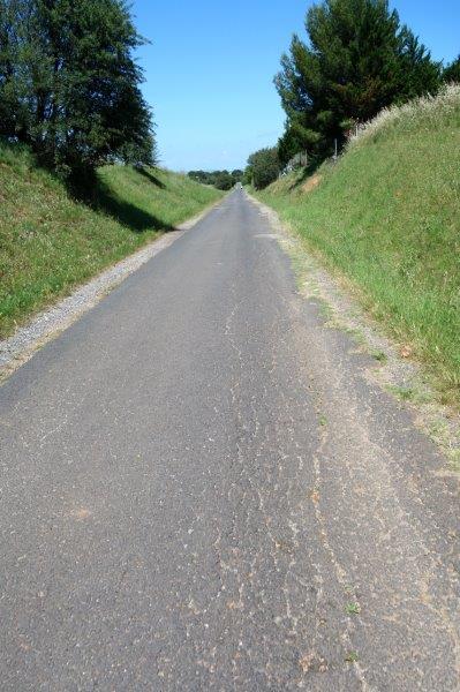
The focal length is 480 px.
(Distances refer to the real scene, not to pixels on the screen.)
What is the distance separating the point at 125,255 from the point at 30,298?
20.6ft

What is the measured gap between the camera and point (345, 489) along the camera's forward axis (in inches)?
128

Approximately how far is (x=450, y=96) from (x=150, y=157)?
39.4 feet

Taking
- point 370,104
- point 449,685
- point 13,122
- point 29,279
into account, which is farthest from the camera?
point 370,104

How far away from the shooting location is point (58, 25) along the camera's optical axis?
52.9 feet

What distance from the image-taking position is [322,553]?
107 inches

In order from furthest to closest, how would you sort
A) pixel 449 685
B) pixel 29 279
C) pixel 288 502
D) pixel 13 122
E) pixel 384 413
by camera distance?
1. pixel 13 122
2. pixel 29 279
3. pixel 384 413
4. pixel 288 502
5. pixel 449 685

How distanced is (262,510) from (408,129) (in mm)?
20524

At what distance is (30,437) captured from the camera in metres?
4.13

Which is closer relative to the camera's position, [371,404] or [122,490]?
[122,490]

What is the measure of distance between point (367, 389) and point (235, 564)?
8.27 feet

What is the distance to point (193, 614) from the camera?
237cm

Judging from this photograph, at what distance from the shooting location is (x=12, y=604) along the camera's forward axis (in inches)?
97.7

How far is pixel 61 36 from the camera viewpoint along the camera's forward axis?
16391mm

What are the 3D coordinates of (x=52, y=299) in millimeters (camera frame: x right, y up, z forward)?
(-3296, 867, 8961)

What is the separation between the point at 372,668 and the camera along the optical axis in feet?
6.76

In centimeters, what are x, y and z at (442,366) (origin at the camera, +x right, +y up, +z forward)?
(209, -20, 475)

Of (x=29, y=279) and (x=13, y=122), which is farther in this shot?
(x=13, y=122)

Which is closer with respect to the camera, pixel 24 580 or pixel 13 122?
pixel 24 580

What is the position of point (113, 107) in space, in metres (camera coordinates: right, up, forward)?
(-4.20, 8.59, 17.42)

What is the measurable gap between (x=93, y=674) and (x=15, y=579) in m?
0.81

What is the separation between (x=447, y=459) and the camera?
3443 millimetres

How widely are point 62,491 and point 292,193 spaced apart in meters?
34.0
